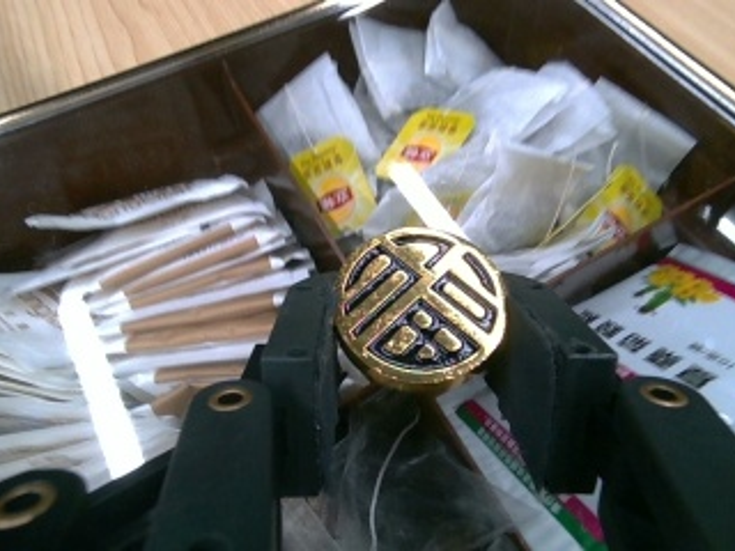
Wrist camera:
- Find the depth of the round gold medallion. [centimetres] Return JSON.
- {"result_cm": 9.2}
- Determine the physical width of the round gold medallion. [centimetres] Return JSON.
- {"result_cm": 3.0}
